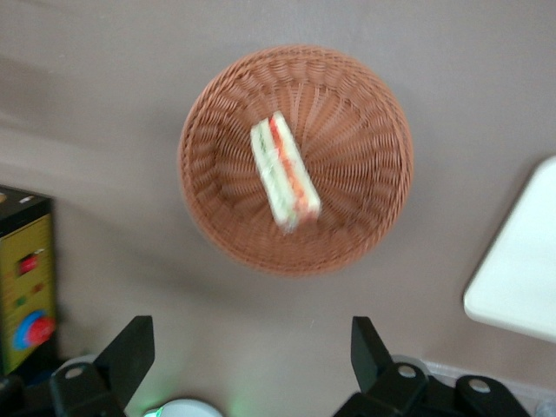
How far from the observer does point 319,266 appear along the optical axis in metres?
0.471

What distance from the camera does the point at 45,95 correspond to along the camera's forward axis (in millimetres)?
463

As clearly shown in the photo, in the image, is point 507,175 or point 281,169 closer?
point 281,169

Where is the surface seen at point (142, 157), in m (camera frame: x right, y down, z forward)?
(-0.201, -0.080, 0.487)

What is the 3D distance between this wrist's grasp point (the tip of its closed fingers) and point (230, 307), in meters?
0.431

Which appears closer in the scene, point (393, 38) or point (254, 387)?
point (393, 38)

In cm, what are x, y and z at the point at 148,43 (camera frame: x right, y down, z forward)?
(-17.0, -21.9, 43.1)

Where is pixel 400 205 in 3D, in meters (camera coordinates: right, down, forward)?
(0.154, -0.010, 0.430)

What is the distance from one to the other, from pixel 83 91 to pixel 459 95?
0.499 meters

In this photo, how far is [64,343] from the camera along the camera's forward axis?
0.627m

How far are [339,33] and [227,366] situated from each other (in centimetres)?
57.2

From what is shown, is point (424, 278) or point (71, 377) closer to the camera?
point (71, 377)

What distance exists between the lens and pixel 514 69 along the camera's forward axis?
0.415 metres

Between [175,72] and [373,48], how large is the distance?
0.836ft

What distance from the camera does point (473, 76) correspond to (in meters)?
0.420

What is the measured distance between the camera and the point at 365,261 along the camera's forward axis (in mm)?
525

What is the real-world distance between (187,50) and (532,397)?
0.802 metres

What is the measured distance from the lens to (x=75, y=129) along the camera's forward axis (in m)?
0.478

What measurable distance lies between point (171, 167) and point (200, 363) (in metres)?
0.372

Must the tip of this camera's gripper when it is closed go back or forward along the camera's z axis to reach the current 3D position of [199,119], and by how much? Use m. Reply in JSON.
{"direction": "forward", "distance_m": 0.243}

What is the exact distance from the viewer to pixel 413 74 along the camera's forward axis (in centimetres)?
42.4

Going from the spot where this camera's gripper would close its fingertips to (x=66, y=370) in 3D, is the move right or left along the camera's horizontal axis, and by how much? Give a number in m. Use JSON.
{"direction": "left", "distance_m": 0.054}

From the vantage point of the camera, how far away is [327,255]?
47.5 centimetres

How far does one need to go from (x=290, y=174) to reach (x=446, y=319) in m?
0.385

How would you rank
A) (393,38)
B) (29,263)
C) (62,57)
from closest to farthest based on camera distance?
(393,38) < (62,57) < (29,263)

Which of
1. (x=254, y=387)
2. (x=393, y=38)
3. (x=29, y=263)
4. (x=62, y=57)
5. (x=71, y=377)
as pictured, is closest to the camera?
(x=71, y=377)

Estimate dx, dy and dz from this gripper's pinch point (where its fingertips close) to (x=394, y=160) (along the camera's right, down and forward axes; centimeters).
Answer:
(15.6, -11.9, 25.9)
